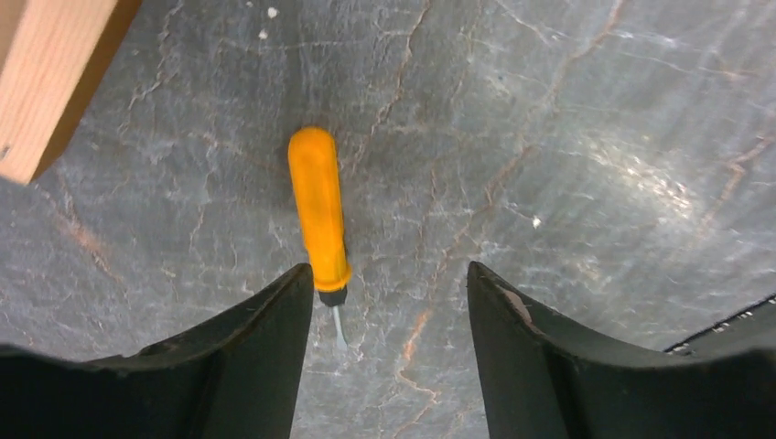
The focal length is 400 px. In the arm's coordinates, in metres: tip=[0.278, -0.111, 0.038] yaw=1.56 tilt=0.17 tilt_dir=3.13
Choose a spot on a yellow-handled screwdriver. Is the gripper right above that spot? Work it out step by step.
Yellow-handled screwdriver: at (311, 145)
Going straight down, the gripper lands at: (389, 218)
Error right in the image ≈ -0.026 m
Error up in the image ≈ 0.044 m
Image right, in the arm's axes = (cos(yaw), sin(yaw)) = (cos(1.56), sin(1.56)) = (0.011, 1.000)
Image up, in the arm's axes = (-sin(yaw), cos(yaw)) = (-1.000, 0.011)
Move = error right × image right + error up × image up = -0.026 × (0.011, 1.000) + 0.044 × (-1.000, 0.011) = (-0.044, -0.026) m
Goal = tip + move = (0.278, -0.111) + (-0.044, -0.026) = (0.234, -0.137) m
Distance to move = √((-0.044)² + (-0.026)²) = 0.051 m
Lined up (within 0.02 m)? 0.051 ≥ 0.02, so no
